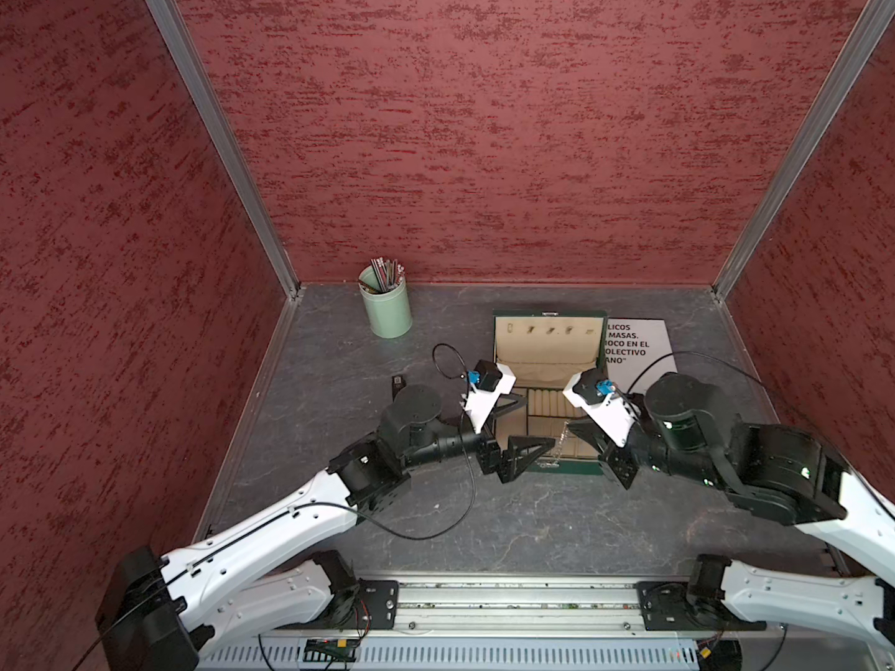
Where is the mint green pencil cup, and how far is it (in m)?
(389, 313), 1.057 m
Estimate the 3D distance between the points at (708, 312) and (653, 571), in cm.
67.8
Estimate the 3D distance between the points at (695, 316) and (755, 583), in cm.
70.6
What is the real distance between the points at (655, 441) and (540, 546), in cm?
43.2
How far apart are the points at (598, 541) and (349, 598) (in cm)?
43.6
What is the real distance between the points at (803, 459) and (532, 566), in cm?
53.3
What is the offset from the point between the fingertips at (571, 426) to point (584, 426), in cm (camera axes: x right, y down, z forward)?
0.9, -1.0, -4.2
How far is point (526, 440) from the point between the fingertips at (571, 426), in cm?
7.5
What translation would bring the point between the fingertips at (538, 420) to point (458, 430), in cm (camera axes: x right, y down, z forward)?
-11.6, 1.1, -1.1
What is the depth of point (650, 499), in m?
0.88
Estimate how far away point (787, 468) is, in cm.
40.4
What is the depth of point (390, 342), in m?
1.12
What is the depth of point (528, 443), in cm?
58.3
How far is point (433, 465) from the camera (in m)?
0.91
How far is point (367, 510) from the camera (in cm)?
53.8
